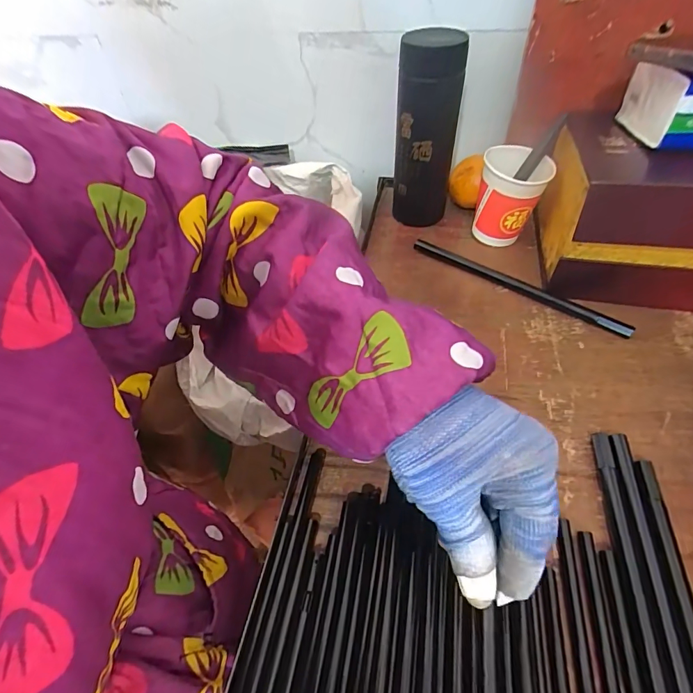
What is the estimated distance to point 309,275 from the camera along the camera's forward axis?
223 millimetres

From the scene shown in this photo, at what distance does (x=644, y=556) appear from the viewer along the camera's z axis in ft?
0.866

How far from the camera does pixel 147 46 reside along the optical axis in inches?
19.66

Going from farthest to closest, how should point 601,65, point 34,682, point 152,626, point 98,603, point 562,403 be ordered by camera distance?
point 601,65 → point 562,403 → point 152,626 → point 98,603 → point 34,682

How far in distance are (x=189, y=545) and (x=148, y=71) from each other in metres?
0.563

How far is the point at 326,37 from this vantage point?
46.3cm

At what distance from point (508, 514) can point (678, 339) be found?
0.313m

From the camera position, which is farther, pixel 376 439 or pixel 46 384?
pixel 376 439

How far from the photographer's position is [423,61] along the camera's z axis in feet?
1.214

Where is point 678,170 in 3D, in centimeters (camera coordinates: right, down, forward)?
(28.9, -15.4, 35.5)

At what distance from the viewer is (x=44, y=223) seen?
7.04 inches

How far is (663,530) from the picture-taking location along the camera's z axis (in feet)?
0.885

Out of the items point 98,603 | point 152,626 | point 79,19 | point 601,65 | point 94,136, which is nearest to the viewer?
point 98,603

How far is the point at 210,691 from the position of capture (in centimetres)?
24.8

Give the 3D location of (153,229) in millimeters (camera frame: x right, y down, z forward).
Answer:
(-107, -65, 225)

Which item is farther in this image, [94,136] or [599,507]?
[599,507]

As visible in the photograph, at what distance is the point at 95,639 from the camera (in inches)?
6.39

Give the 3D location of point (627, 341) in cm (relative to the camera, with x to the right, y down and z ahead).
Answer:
(25.8, -0.4, 37.4)

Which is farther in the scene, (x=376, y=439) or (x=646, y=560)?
(x=646, y=560)

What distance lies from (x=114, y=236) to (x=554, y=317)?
0.376 meters

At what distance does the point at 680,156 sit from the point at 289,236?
0.354 m

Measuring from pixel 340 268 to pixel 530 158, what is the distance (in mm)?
344

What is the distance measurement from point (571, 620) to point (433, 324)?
199 millimetres
